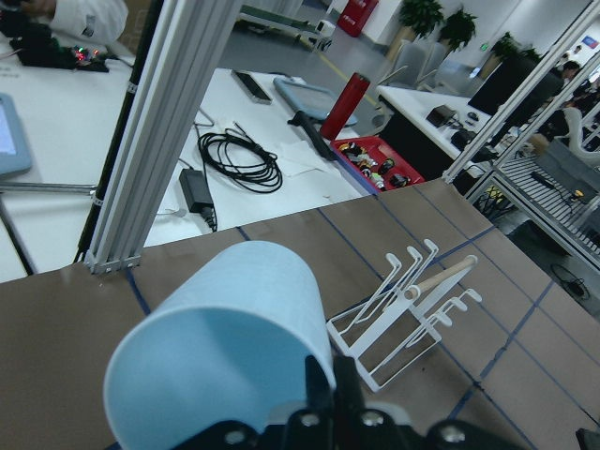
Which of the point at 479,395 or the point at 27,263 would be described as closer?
the point at 27,263

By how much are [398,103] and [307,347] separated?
217.2 centimetres

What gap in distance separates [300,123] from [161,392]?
1.29 metres

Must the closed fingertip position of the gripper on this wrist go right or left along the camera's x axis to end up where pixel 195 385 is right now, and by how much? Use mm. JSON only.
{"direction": "left", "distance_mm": 59}

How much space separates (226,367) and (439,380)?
66.9cm

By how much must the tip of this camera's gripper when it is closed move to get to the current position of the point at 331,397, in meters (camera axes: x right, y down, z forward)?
(-0.004, -0.008, -0.033)

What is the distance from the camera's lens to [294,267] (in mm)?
198

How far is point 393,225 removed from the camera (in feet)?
3.60

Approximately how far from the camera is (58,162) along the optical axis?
80.2 centimetres

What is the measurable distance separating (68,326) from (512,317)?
0.96 metres

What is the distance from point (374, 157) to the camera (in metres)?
1.47

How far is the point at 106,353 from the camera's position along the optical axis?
1.701ft

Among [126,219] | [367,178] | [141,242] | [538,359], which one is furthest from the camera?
[367,178]

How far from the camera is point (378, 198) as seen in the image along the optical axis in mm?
1167

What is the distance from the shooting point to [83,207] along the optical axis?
0.76m

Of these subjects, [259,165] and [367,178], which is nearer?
[259,165]

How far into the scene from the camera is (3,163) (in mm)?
694

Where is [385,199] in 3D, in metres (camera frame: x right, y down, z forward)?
(0.227, -0.075, 1.183)

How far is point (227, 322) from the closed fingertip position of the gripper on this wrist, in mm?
70

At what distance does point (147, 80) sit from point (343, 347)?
0.49 metres

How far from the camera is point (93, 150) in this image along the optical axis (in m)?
0.87

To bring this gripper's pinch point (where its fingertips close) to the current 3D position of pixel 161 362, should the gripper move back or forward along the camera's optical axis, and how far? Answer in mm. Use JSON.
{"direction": "forward", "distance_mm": 22}

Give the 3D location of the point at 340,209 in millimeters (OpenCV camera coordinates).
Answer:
(91, -41, 1029)

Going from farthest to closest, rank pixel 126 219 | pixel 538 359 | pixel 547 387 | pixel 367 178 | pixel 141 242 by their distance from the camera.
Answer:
1. pixel 367 178
2. pixel 538 359
3. pixel 547 387
4. pixel 141 242
5. pixel 126 219

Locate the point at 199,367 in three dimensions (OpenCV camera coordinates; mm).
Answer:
(-46, 63, 193)

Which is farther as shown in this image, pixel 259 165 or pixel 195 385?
pixel 259 165

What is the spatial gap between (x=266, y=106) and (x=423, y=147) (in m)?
1.00
